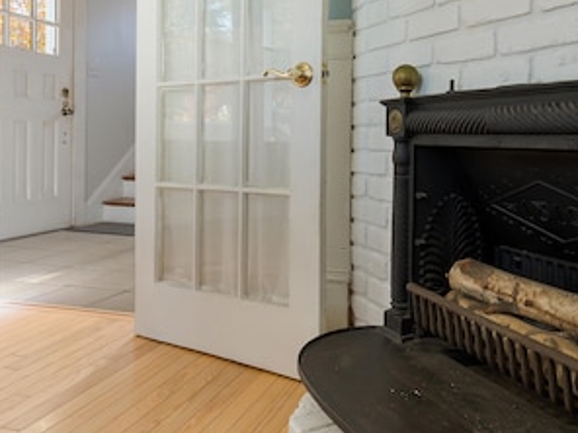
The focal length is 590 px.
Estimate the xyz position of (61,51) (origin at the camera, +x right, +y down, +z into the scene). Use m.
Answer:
(-1.74, -1.29, 4.59)

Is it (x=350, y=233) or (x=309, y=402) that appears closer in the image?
(x=309, y=402)

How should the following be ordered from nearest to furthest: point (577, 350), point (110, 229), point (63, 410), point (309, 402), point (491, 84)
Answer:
1. point (577, 350)
2. point (491, 84)
3. point (309, 402)
4. point (63, 410)
5. point (110, 229)

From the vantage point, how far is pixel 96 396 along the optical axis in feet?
5.83

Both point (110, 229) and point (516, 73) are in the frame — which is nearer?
point (516, 73)

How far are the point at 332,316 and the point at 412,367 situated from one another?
63cm

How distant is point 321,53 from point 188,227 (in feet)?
2.59

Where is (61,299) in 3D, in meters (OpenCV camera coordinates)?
(-1.00, 0.35, 2.81)

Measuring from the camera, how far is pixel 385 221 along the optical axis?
5.52 feet

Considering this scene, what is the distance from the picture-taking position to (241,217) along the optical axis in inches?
77.7

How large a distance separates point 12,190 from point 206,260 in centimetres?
277

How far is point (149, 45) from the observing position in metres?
2.12

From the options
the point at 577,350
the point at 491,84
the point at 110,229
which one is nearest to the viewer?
the point at 577,350

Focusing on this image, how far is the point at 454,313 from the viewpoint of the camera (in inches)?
49.9

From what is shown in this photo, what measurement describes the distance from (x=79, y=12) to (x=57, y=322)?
3.06 m

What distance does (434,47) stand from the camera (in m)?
1.41

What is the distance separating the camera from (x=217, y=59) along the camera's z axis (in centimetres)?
198

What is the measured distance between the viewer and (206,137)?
6.70 feet

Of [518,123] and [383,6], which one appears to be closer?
[518,123]

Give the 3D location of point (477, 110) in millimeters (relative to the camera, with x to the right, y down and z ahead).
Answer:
(379, -214, 1133)

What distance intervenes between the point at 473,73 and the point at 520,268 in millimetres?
452

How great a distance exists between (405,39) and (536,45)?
511 mm

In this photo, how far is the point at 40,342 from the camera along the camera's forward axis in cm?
224
